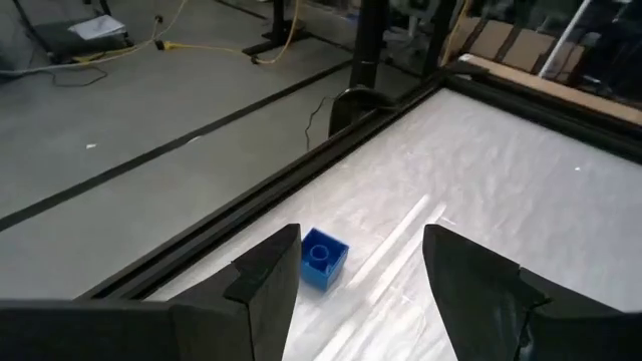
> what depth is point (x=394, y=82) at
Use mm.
About 2327 mm.
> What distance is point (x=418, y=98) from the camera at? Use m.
It's about 0.448 m away.
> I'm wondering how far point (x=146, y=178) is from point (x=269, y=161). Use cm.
Around 58.4 cm, point to point.
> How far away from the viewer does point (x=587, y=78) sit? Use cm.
229.3 cm.
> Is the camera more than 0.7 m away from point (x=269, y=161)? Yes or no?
yes
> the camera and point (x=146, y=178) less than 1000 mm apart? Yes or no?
no
